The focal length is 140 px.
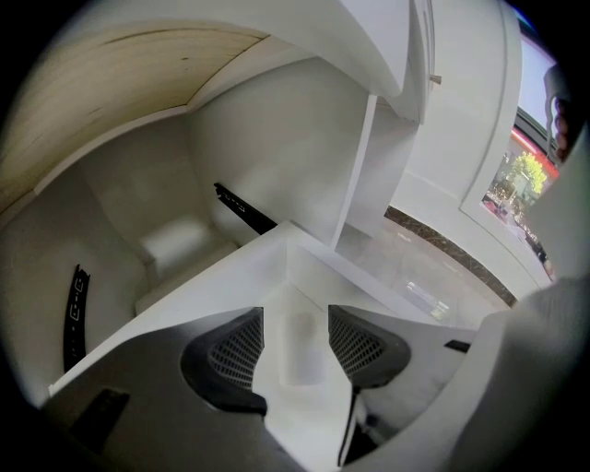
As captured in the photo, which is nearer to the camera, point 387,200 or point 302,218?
point 302,218

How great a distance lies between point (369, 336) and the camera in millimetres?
61

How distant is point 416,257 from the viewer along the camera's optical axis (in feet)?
1.88

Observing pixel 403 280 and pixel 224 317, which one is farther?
pixel 403 280

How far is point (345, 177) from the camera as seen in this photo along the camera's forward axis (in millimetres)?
107

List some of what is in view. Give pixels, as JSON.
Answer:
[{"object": "window", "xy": [521, 176]}]

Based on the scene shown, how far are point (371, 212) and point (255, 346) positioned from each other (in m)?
0.71

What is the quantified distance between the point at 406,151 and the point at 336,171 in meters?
0.52

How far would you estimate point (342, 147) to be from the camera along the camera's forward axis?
9.5 cm

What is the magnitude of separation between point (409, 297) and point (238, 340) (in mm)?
669

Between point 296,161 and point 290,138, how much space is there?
0.02 metres

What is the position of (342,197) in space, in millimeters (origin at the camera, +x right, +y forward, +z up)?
(42, 118, 34)

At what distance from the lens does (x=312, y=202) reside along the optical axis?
0.14m

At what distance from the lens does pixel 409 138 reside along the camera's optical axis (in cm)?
33.9

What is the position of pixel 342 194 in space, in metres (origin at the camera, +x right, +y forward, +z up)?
(0.042, 0.117, 0.036)

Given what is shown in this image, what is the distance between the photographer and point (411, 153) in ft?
1.75

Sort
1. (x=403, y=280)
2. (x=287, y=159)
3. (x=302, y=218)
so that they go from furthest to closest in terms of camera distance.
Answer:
(x=403, y=280) → (x=302, y=218) → (x=287, y=159)

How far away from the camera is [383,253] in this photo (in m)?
0.61
